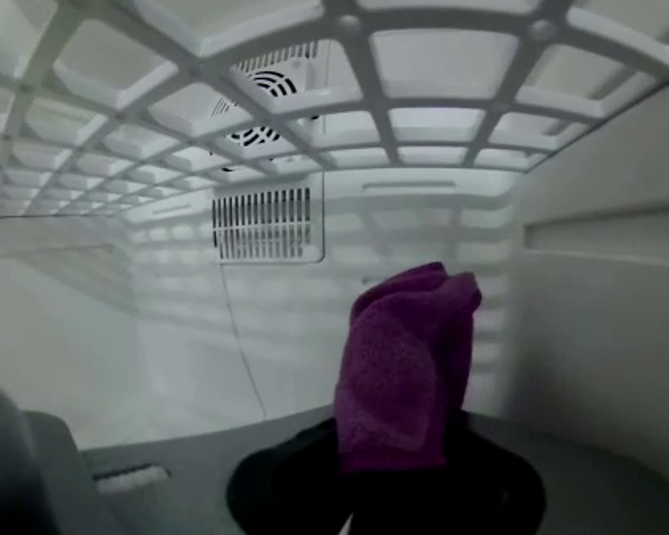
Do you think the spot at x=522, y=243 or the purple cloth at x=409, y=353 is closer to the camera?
The purple cloth at x=409, y=353.
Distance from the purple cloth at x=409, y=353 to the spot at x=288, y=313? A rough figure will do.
11 centimeters.
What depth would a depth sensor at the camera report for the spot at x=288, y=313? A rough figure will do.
17 centimeters.
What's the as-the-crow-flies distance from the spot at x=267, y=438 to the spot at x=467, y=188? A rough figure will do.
15 centimeters.
